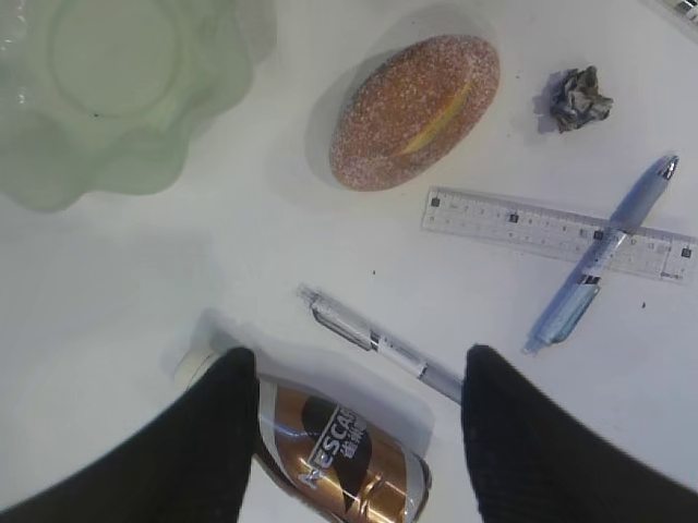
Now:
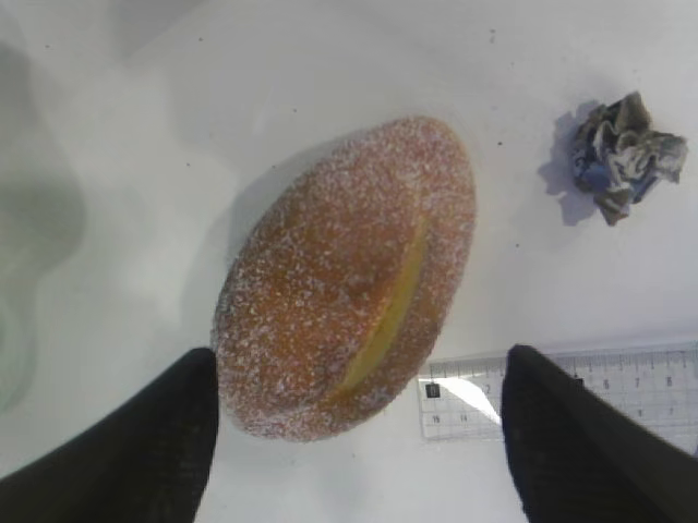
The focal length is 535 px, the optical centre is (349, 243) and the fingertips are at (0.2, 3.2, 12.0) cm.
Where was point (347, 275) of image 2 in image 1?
[429, 89]
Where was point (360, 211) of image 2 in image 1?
[444, 63]
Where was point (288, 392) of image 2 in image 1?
[379, 141]
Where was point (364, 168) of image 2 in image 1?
[452, 46]
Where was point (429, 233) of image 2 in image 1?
[471, 87]
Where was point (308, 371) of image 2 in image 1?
[393, 131]
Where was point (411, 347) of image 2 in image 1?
[445, 137]
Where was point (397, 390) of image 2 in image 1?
[432, 155]
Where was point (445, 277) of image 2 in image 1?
[472, 109]
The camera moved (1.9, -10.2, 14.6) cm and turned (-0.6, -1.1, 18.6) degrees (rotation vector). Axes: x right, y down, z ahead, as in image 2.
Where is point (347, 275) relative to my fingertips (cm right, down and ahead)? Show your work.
Match in image 1: (429, 89)
Lens distortion: small
Corrected for the turn = (429, 89) rotated by (0.6, 1.1, -18.6) degrees = (385, 63)
Shift in y = 63 - 275 = -212 px
Pixels from centre = 63 - 243 = -180 px
Depth = (focal length · move down - pixels from centre · move ahead) / shift = (535 · (-10.2) - (-180) · 14.6) / (-212) = (-5457 - (-2628)) / (-212) = -2829 / (-212) = 13.3 cm
Right of the camera = (x - centre x) · depth / focal length = (347 - 349) · 13.3 / 535 = 0.0 cm
Down from the camera = (y - centre y) · depth / focal length = (275 - 243) · 13.3 / 535 = 0.8 cm
Offset = (right, down, depth) - fingertips = (0.0, 0.8, 13.3) - (0.2, 3.2, 12.0) = (-0.2, -2.4, 1.3) cm
Would closing now pinch that exact spot? no
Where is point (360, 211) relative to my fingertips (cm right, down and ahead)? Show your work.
Match in image 1: (444, 63)
Lens distortion: small
Corrected for the turn = (444, 63) rotated by (0.6, 1.1, -18.6) degrees = (391, 34)
Shift in y = 34 - 211 = -177 px
Pixels from centre = 34 - 243 = -209 px
Depth = (focal length · move down - pixels from centre · move ahead) / shift = (535 · (-10.2) - (-209) · 14.6) / (-177) = (-5457 - (-3051.4)) / (-177) = -2405.6 / (-177) = 13.6 cm
Right of the camera = (x - centre x) · depth / focal length = (360 - 349) · 13.6 / 535 = 0.3 cm
Down from the camera = (y - centre y) · depth / focal length = (211 - 243) · 13.6 / 535 = -0.8 cm
Offset = (right, down, depth) - fingertips = (0.3, -0.8, 13.6) - (0.2, 3.2, 12.0) = (0.1, -4.0, 1.6) cm
Would closing now pinch that exact spot? no
